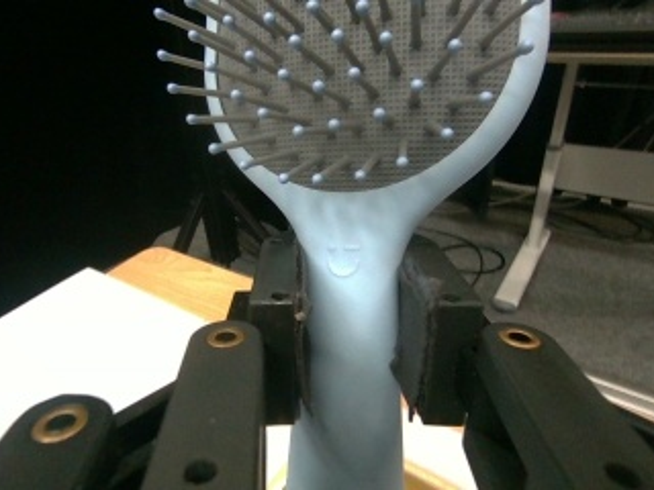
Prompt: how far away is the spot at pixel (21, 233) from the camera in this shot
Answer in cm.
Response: approximately 108.5 cm

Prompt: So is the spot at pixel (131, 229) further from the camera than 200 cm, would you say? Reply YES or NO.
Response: NO

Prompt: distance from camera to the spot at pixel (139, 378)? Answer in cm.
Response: approximately 37.1 cm

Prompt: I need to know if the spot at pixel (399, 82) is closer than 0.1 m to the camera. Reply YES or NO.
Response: YES

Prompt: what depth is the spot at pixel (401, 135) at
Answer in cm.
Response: approximately 8.0 cm

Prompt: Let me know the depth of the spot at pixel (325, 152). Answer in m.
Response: approximately 0.082 m

